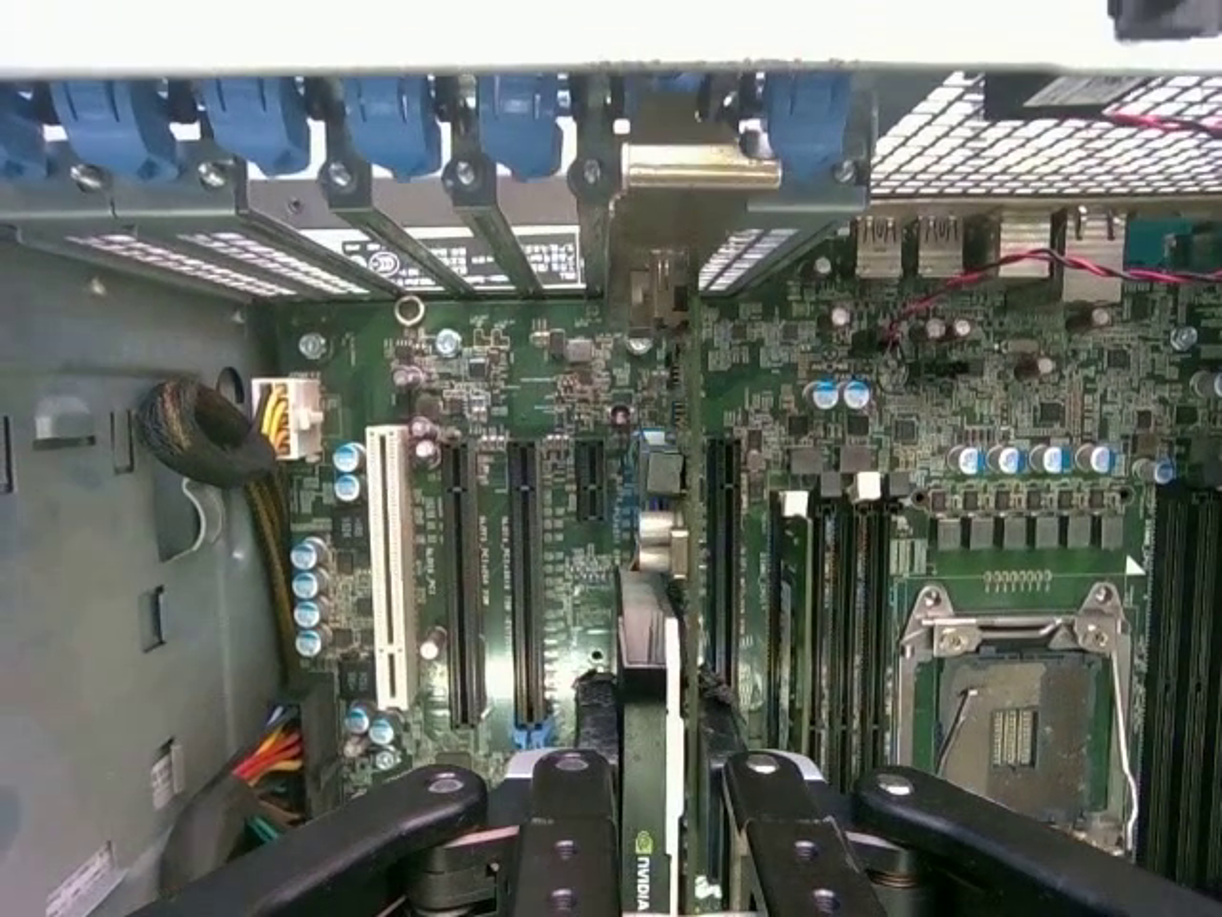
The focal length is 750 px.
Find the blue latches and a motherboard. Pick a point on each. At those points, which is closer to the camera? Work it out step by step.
Blue latches: pixel (390, 125), depth ≈ 10.7 cm
Motherboard: pixel (518, 383), depth ≈ 23.2 cm
Depths: 10.7 < 23.2
Closer to the camera: blue latches
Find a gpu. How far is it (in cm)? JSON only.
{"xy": [650, 648], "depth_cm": 13.2}
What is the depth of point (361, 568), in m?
0.24
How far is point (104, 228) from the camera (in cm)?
12.7
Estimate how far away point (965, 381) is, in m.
0.23
